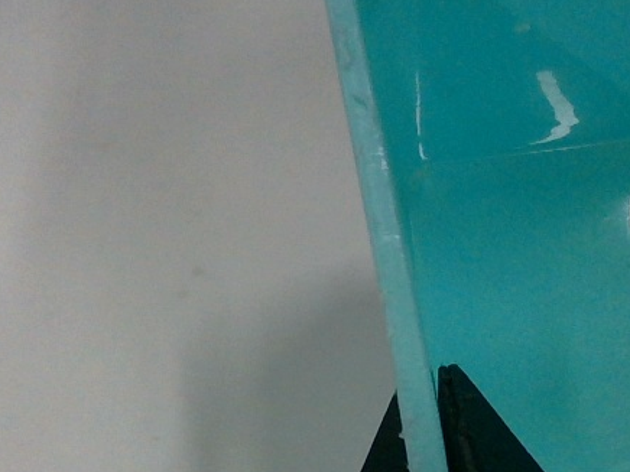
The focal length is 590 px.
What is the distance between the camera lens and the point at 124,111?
0.878ft

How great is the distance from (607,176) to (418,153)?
0.056 metres

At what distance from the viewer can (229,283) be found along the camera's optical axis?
23.5 cm

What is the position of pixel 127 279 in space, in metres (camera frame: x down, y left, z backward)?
(0.018, 0.074, -0.241)

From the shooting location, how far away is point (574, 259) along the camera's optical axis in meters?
0.156

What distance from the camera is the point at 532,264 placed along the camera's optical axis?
0.516 feet

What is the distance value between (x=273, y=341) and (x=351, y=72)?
0.550 ft

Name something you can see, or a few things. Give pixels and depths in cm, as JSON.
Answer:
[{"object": "pale floor", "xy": [122, 260], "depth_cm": 24.4}]

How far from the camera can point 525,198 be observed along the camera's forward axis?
0.162 metres

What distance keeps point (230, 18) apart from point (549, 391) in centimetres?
21.3

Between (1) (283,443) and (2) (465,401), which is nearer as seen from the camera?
(2) (465,401)

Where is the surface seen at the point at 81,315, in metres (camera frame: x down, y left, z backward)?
(0.032, 0.091, -0.239)

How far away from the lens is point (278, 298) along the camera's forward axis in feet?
0.754

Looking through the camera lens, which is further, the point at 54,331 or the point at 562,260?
the point at 54,331

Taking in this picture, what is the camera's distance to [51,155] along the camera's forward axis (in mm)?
272

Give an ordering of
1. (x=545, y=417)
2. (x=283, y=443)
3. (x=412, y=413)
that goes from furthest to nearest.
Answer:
(x=283, y=443) → (x=545, y=417) → (x=412, y=413)

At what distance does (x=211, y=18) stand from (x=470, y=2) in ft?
0.639

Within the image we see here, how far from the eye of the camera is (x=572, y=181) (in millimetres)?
162
